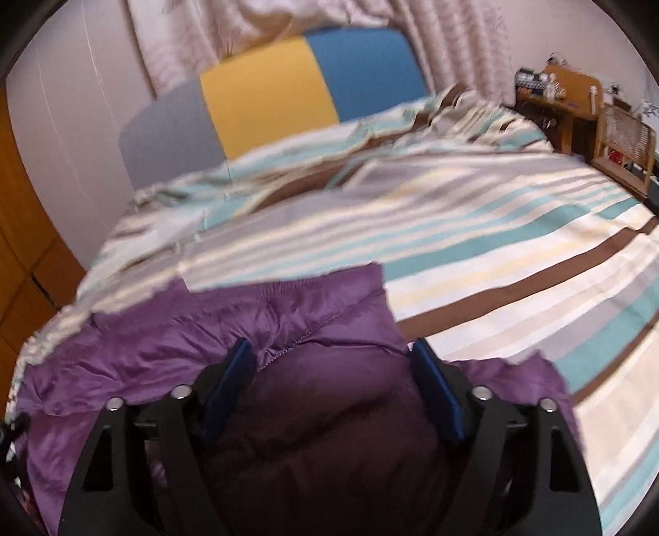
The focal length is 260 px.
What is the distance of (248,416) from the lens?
100 millimetres

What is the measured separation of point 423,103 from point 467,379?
0.94 m

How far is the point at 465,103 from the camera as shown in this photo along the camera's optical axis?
0.57m

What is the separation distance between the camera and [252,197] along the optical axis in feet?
1.19

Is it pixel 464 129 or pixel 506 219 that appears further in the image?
pixel 464 129

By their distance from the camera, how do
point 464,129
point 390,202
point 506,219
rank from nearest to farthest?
point 506,219, point 390,202, point 464,129

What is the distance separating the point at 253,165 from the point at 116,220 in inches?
39.63

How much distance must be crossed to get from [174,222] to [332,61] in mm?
721

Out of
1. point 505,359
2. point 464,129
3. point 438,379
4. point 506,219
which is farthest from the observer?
point 464,129

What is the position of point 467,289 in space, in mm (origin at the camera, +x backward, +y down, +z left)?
(-155, 14, -94)

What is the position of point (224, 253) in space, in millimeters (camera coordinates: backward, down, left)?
(-261, -17, 114)

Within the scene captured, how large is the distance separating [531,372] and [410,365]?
68 millimetres

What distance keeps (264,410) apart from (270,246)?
171 mm

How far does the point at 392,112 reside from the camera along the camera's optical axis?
734 mm

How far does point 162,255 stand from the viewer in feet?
1.05

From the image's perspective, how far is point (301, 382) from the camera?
11.2cm

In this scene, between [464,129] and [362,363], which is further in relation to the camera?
[464,129]

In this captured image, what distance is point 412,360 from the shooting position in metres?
0.11

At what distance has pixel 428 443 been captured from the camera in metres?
0.08

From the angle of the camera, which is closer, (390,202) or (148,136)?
(390,202)

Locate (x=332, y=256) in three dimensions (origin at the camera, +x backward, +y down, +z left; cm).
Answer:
(-21.4, -0.9, -0.2)

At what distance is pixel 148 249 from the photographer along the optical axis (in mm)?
390

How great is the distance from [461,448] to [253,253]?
0.766 ft
